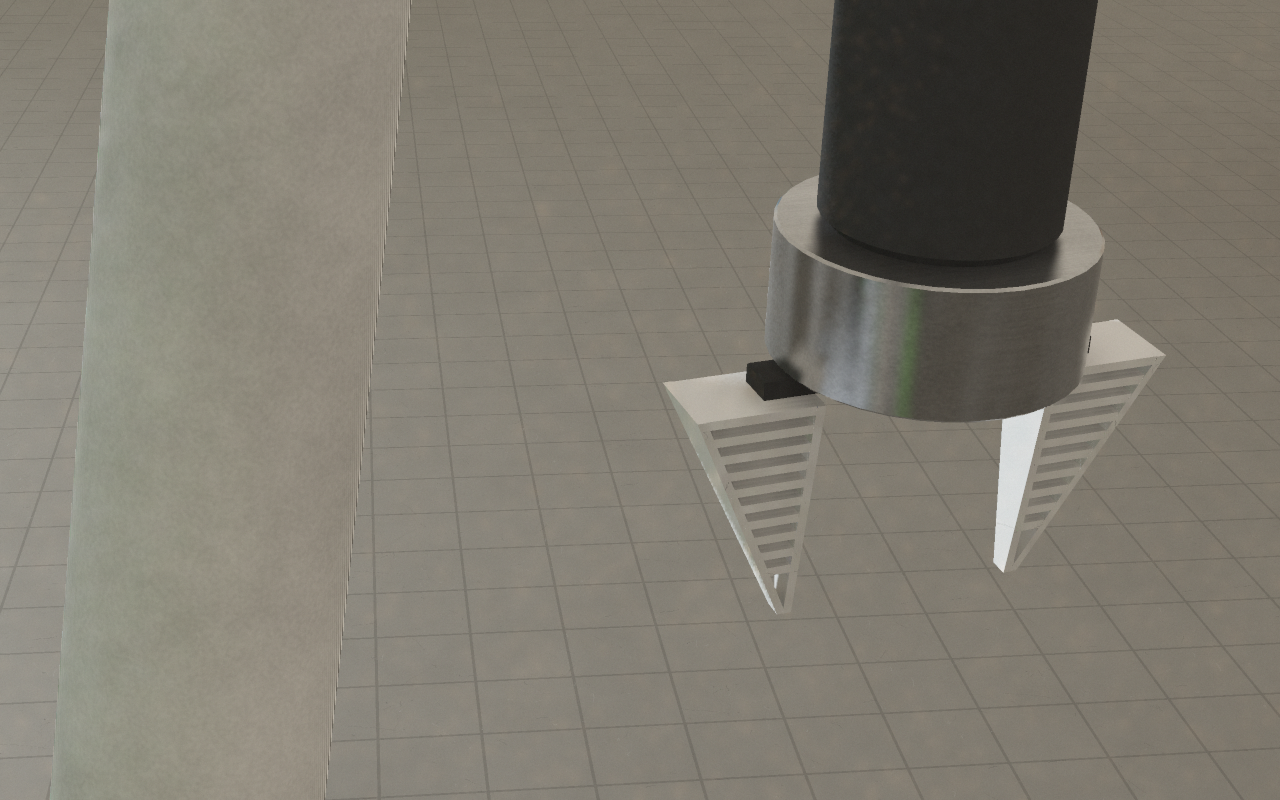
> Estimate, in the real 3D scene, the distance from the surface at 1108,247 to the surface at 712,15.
36.8 in
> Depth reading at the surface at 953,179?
18.3 in
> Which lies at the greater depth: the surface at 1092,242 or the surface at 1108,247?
The surface at 1108,247
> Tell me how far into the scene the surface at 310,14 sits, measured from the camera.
11.2 in
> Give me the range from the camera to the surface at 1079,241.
19.5 in
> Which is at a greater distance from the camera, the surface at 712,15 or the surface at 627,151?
The surface at 712,15
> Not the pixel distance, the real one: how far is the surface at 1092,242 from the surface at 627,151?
51.9 in
